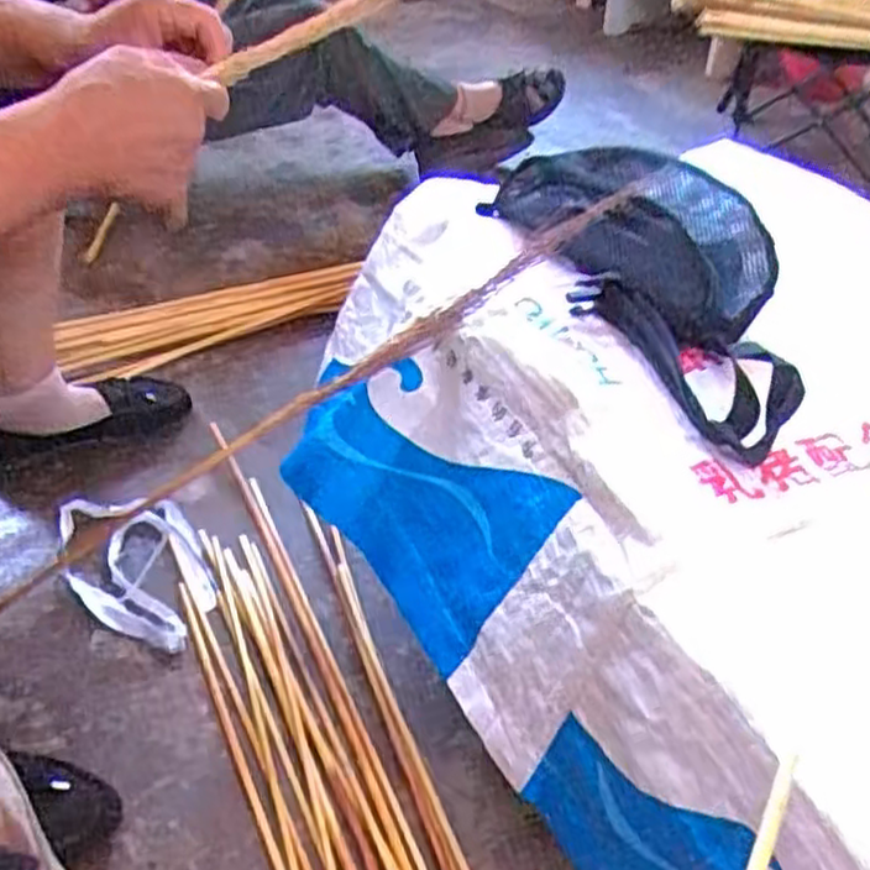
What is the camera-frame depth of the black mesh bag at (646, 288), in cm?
73.8
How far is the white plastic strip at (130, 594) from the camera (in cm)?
92.4
